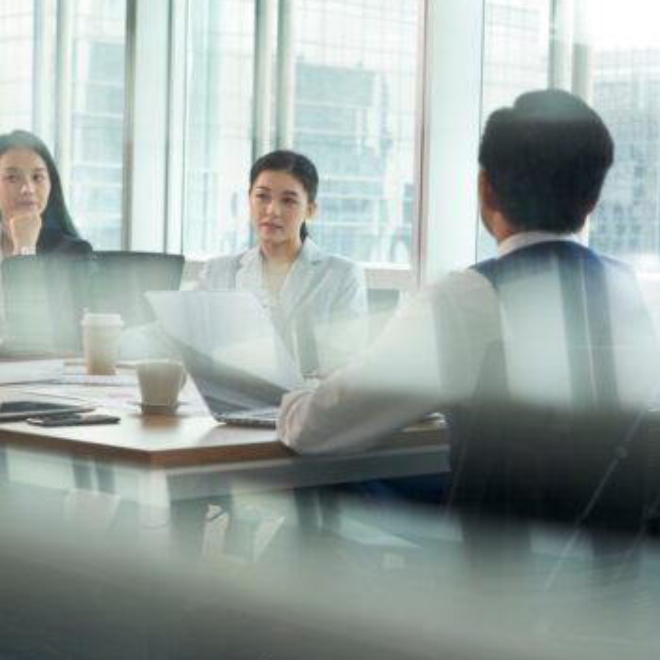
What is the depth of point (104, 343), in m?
2.578
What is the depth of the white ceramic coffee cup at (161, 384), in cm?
210.0
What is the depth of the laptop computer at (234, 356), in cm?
205.9
